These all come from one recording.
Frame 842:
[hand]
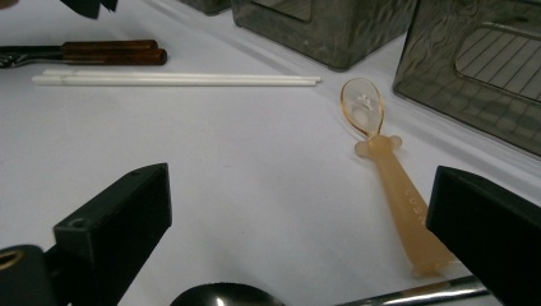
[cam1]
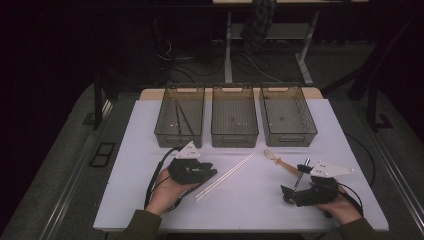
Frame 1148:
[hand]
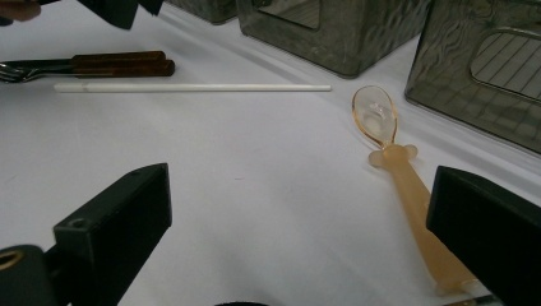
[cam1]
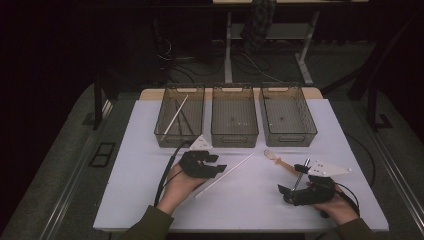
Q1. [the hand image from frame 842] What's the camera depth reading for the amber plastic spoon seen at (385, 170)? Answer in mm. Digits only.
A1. 151

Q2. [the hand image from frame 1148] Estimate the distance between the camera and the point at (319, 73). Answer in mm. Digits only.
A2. 235

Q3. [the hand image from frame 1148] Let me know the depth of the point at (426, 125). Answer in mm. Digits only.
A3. 183

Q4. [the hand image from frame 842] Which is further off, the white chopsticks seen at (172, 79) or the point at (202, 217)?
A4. white chopsticks seen at (172, 79)

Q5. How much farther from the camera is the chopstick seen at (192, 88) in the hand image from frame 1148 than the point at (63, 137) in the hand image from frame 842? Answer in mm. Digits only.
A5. 39

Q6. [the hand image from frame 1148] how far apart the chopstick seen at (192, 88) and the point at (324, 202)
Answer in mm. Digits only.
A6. 152

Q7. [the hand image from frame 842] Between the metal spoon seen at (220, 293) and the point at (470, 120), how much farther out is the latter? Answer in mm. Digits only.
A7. 64

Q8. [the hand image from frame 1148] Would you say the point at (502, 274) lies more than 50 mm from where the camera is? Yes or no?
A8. Yes

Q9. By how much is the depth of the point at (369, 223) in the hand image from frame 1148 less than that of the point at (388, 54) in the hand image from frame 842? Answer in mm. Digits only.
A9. 103

